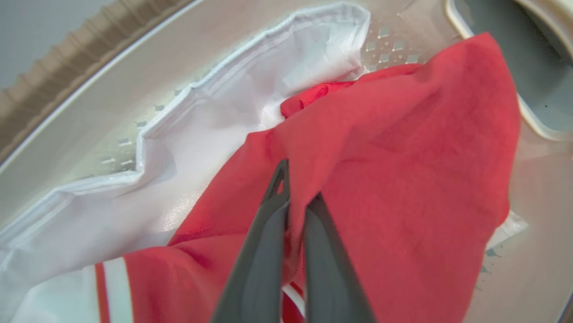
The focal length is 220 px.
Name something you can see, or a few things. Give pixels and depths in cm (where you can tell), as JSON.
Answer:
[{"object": "red clothing", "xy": [403, 157]}, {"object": "white liner", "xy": [201, 135], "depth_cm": 14.3}]

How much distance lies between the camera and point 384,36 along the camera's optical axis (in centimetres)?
13.2

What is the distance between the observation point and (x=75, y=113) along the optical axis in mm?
82

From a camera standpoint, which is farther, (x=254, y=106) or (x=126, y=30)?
(x=254, y=106)

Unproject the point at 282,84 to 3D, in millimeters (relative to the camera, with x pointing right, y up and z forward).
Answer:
(-3, 51, 159)

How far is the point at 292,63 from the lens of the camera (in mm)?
148

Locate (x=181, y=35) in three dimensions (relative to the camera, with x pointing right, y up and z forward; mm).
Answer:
(-46, 52, 94)

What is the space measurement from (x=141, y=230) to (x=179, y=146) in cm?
6.1

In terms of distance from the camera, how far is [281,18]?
123mm

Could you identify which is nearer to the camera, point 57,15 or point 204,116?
point 204,116

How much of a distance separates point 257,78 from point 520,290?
202 mm

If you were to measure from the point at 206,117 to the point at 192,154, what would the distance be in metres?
0.03

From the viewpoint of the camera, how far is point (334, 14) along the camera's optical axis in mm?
125

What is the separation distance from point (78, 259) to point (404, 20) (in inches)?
8.64

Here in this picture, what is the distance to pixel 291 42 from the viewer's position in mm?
136

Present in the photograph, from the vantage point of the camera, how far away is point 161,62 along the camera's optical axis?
0.10 metres

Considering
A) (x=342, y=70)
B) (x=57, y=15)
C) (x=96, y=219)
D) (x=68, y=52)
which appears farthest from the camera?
(x=57, y=15)

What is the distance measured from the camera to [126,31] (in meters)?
0.08
